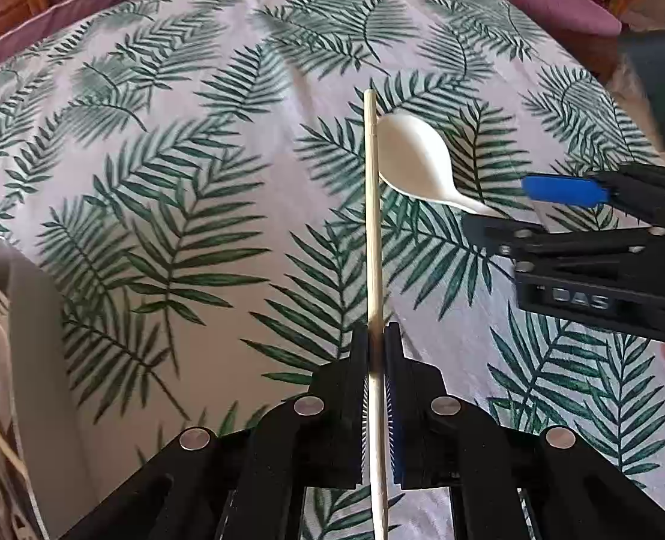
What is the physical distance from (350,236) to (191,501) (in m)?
0.174

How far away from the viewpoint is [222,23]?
0.317m

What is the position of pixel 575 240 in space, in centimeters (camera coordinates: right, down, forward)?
(10.1, -1.1, 13.1)

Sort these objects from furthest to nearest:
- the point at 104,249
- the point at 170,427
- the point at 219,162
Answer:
the point at 219,162 → the point at 104,249 → the point at 170,427

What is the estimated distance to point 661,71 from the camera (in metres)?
0.062

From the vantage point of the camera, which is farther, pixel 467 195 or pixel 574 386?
pixel 467 195

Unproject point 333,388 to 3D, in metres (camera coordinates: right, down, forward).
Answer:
(0.000, 0.031, 0.092)

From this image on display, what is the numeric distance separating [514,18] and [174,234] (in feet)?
1.548

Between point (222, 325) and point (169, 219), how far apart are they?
0.257 feet

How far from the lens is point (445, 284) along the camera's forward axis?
20.4 centimetres

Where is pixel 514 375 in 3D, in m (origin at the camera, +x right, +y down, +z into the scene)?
(0.099, 0.060, 0.181)

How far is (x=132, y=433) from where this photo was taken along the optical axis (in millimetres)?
164

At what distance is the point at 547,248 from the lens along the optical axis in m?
0.140

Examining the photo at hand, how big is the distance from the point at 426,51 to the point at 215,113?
0.206m

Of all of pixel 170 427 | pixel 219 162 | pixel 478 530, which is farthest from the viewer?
pixel 219 162

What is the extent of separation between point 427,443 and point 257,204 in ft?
0.595

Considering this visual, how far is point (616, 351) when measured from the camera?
18.4 centimetres

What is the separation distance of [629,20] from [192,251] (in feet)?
5.083

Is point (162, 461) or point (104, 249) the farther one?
point (104, 249)

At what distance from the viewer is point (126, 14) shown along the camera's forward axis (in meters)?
0.339

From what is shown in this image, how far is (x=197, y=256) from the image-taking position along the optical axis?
0.207 meters

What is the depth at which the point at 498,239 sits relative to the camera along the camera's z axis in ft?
0.556

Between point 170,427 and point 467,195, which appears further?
point 467,195
